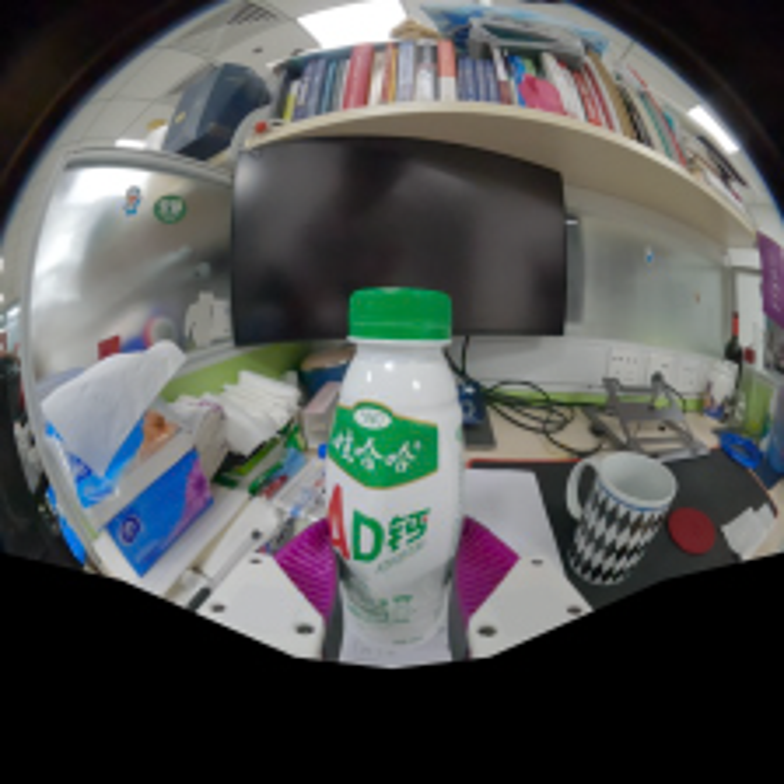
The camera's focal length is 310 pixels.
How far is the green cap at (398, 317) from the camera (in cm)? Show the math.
Real span: about 1.5 cm
Edges: (398, 336), (400, 287)
Apparent span = sqrt((400 - 398)^2 + (336 - 287)^2) = 49 px
Distance from the camera = focal length * real span / apparent span = 310 * 1.5 / 49 = 9.5 cm
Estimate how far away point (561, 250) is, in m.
0.440
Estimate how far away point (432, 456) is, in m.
0.091
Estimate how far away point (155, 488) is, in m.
0.186
